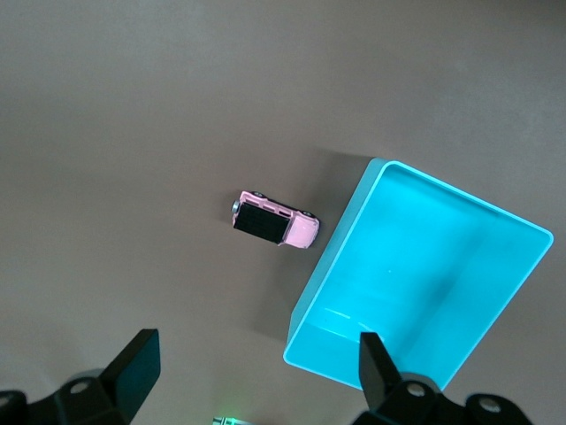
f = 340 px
A gripper closing on the pink jeep toy needs an opening of about 5.6 cm.
From where the picture was taken, the turquoise bin is about 54.2 cm away.
Lengthwise, the pink jeep toy comes in at around 12.9 cm.
